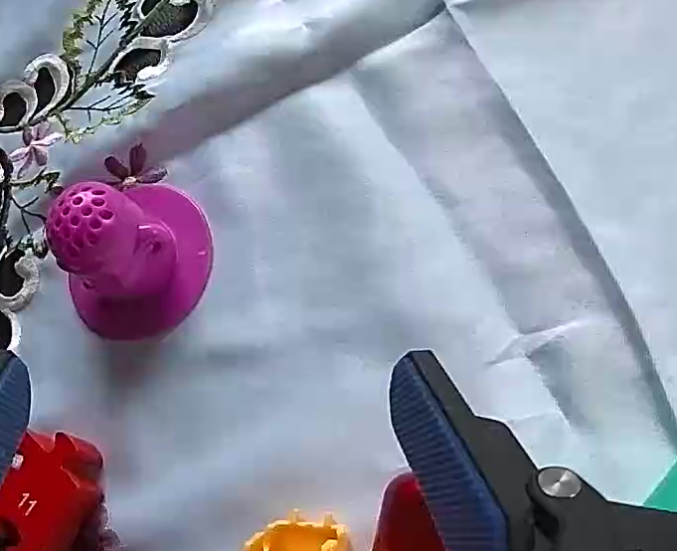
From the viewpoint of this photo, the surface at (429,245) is 18.4 centimetres away.
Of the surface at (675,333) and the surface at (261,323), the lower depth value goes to the surface at (675,333).
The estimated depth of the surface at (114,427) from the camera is 18.6 centimetres.
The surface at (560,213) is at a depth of 17.6 centimetres.
